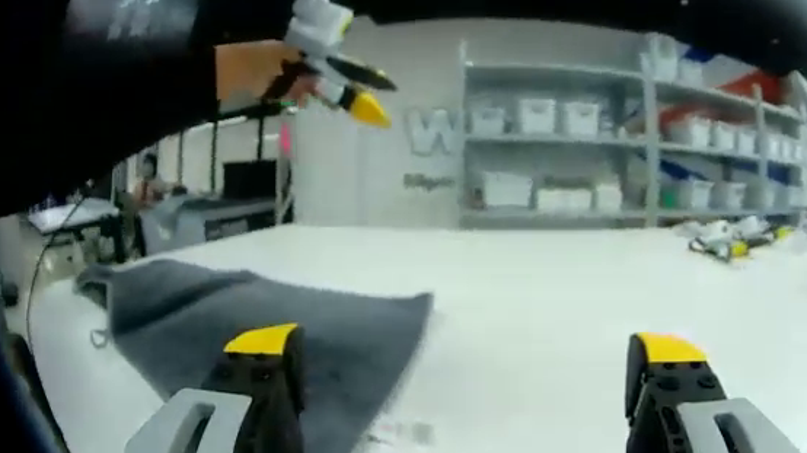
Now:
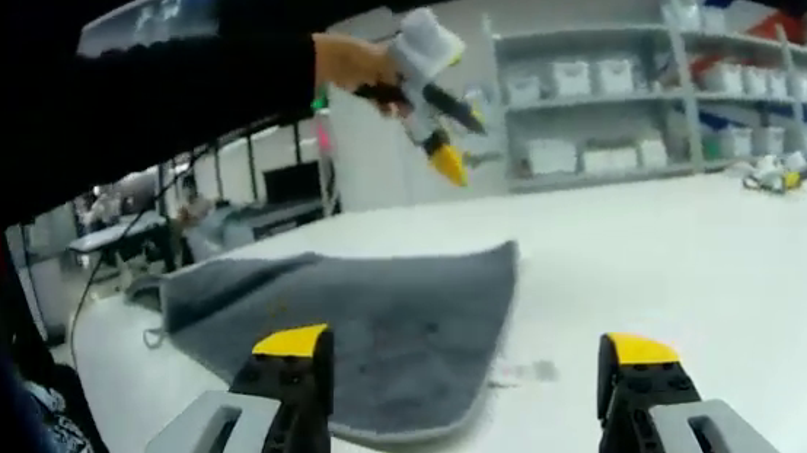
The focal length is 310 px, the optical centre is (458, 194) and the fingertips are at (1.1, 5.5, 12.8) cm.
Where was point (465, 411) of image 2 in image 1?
out of view
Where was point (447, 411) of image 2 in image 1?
out of view
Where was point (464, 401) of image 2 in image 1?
[345, 448]
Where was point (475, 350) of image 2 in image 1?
[365, 402]
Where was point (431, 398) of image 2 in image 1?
[319, 440]
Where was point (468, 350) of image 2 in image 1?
[359, 401]
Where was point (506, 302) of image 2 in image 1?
[405, 358]
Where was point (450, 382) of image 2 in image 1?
[338, 429]
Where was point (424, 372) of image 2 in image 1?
[320, 414]
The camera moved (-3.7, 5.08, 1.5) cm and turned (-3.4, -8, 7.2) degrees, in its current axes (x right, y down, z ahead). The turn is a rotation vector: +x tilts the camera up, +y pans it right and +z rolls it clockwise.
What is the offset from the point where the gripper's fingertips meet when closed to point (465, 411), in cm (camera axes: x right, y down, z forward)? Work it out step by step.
Match in image 1: out of view, so can't triangulate
Depth by eye ≈ 14.0 cm
Right of the camera ≈ 0.4 cm
Down from the camera ≈ 11.9 cm
Offset = (right, down, depth) - fingertips = (0.4, 11.9, 14.0) - (1.1, 5.5, 12.8) = (-0.7, 6.4, 1.2) cm
Would the fingertips close on that exact spot? no
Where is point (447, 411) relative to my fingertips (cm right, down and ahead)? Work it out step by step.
Match in image 1: out of view, so can't triangulate
Depth by eye ≈ 14.0 cm
Right of the camera ≈ -0.6 cm
Down from the camera ≈ 11.9 cm
Offset = (right, down, depth) - fingertips = (-0.6, 11.9, 14.0) - (1.1, 5.5, 12.8) = (-1.7, 6.4, 1.2) cm
Would the fingertips close on that exact spot? no
